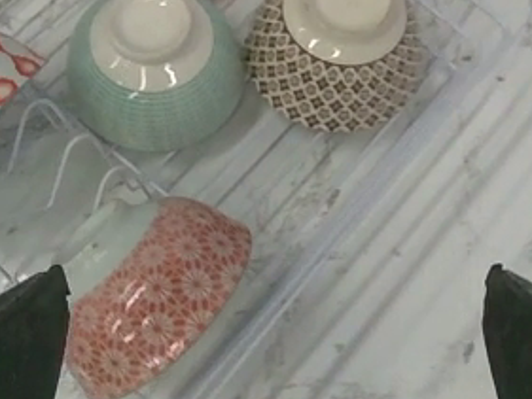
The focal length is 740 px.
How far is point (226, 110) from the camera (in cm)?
44.8
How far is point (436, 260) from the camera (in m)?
0.473
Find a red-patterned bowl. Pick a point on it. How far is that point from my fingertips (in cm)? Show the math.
Where the fingertips would meet: pixel (273, 294), depth ~ 14.9 cm
Red-patterned bowl: pixel (158, 269), depth ~ 33.1 cm
Forward = object depth - fingertip depth = 33.1 - 14.9 = 18.2 cm
Right of the fingertips ~ -5.4 cm
Down from the fingertips ~ 1.4 cm
Total distance = sqrt(forward**2 + right**2 + down**2) = sqrt(18.2**2 + (-5.4)**2 + 1.4**2) = 19.0 cm
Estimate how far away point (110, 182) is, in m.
0.469
